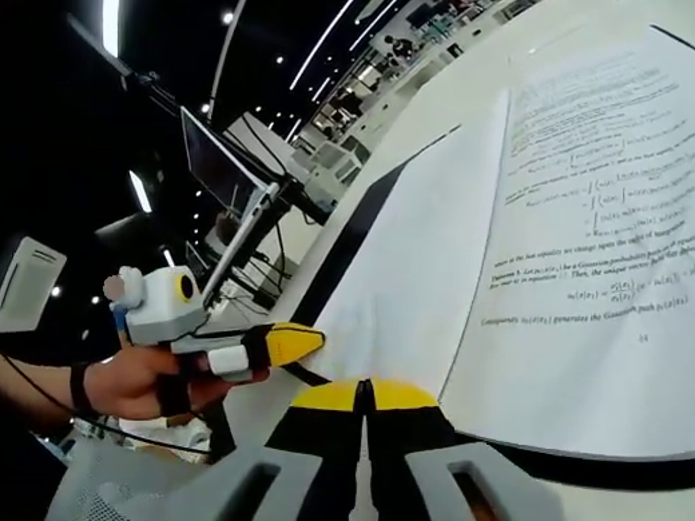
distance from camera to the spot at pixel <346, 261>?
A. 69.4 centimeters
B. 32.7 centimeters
B. 32.7 centimeters
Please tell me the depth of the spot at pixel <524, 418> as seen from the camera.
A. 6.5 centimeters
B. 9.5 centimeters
A. 6.5 centimeters
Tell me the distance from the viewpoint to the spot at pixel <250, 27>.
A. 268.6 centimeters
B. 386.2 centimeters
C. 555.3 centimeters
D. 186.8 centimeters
A. 268.6 centimeters
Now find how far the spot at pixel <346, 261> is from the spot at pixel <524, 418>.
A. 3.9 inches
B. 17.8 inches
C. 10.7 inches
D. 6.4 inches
C. 10.7 inches
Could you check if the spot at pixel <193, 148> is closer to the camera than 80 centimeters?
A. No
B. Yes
B. Yes
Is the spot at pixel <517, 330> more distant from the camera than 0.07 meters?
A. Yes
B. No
A. Yes
